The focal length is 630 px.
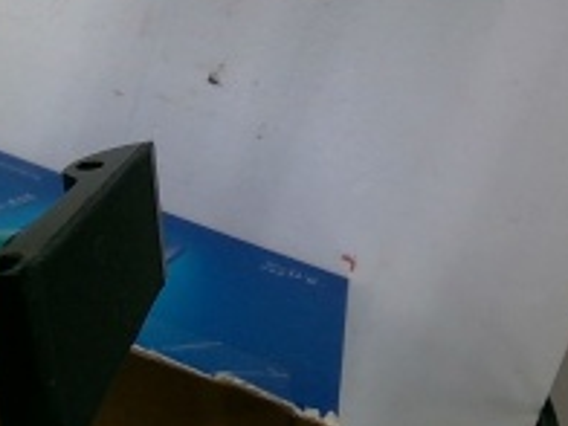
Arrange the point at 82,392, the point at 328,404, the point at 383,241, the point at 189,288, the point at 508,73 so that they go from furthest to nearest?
1. the point at 383,241
2. the point at 508,73
3. the point at 189,288
4. the point at 328,404
5. the point at 82,392

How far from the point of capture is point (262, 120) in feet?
1.233

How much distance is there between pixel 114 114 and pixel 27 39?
6.8cm

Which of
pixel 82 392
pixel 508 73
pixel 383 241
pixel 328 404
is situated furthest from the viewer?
pixel 383 241

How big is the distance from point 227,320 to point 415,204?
0.495 ft

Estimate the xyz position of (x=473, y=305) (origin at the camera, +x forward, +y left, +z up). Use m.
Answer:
(0.384, -0.118, -0.057)

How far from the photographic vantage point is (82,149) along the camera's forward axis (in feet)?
1.295

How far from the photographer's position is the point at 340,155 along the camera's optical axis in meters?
0.374

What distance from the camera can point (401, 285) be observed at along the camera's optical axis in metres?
0.387

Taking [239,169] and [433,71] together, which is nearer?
[433,71]

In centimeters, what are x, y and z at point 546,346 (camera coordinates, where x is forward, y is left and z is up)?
(38.5, -16.4, -8.3)

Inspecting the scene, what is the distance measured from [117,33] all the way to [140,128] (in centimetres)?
5.8

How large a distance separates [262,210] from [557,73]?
193 mm

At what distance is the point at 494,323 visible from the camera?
385mm

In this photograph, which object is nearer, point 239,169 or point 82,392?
point 82,392

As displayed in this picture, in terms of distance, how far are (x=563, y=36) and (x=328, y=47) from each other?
13.7cm

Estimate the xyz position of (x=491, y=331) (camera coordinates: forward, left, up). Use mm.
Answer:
(386, -129, -74)

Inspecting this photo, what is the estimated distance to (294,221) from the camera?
1.268 feet

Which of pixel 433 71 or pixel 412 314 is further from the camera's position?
pixel 412 314

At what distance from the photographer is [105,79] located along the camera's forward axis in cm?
38.4

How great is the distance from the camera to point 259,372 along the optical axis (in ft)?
0.796

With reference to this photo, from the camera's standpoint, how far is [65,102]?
1.279 feet

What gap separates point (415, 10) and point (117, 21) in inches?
6.92
